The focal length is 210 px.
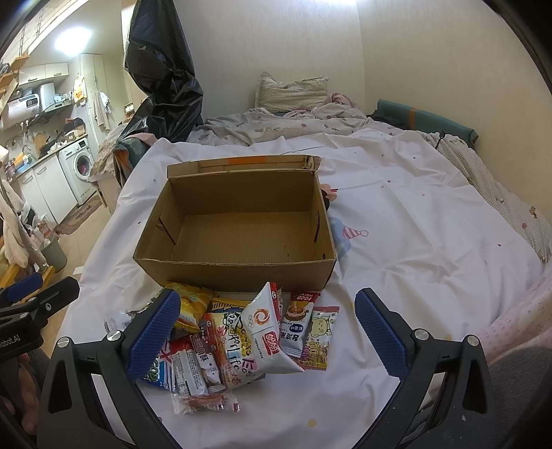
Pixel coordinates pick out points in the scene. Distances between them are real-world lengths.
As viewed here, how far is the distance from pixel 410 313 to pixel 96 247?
65.4 cm

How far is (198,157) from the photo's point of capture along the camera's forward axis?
776 millimetres

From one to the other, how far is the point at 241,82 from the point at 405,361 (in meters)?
1.841

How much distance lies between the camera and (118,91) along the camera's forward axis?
7.582 feet

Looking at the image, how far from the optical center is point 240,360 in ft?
0.602

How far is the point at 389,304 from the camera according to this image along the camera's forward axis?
259 millimetres

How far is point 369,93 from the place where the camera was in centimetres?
144.7

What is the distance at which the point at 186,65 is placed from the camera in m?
0.855

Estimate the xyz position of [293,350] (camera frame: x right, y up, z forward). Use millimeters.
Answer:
(32, -149, 232)

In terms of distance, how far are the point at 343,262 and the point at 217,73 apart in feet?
5.629

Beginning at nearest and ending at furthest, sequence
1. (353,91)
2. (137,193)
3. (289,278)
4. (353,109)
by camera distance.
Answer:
(289,278) → (137,193) → (353,109) → (353,91)

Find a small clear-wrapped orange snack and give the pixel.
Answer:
(204,404)

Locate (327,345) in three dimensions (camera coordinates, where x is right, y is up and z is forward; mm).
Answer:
(74, -141, 224)

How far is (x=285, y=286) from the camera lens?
0.297 m

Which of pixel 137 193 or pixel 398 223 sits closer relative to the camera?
pixel 398 223

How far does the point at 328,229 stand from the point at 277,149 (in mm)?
680

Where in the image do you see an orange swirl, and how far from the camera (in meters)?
(262, 317), 0.192 meters

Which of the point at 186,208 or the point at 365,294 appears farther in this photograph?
the point at 186,208

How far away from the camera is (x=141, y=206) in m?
0.515
